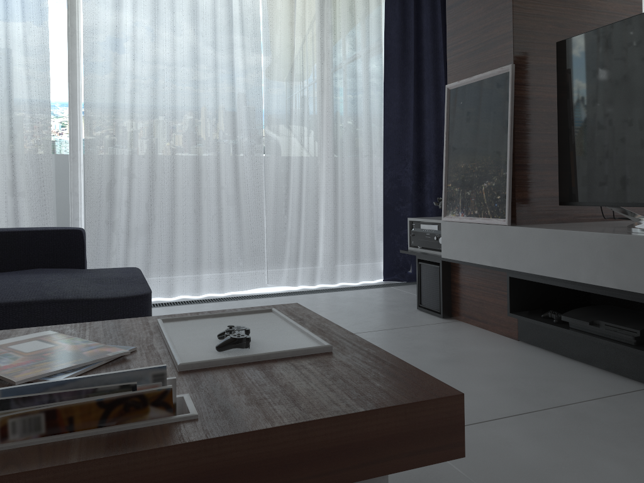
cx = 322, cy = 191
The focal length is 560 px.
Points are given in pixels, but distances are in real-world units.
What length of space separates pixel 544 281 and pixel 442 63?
7.88ft

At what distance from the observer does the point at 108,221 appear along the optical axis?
3.35 metres

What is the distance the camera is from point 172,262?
3494 mm

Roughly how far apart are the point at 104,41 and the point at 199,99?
2.18 ft

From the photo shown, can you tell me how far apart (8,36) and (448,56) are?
248cm

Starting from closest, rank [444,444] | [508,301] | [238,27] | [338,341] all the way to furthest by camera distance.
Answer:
[444,444] → [338,341] → [508,301] → [238,27]

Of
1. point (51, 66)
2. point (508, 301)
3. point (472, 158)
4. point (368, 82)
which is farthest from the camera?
point (368, 82)

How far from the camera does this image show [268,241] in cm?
375

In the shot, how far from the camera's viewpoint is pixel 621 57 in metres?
2.09

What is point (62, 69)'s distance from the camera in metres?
3.44

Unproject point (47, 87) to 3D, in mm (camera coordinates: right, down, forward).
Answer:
(-1632, -623, 3302)

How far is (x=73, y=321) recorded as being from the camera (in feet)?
6.53

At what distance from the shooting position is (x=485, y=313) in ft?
8.60

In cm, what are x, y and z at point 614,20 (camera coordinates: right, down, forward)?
(139, -82, 265)

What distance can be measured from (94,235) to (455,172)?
2156 mm

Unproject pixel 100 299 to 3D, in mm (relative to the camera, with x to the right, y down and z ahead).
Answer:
(-808, 390, 2025)

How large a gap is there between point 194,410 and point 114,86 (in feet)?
9.57

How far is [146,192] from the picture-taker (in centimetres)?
346

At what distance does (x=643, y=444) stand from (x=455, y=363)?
0.76m

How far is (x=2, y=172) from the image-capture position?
324 centimetres

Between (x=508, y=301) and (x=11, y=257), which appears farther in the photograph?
(x=11, y=257)

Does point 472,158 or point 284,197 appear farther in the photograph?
point 284,197

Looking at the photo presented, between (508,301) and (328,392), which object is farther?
(508,301)
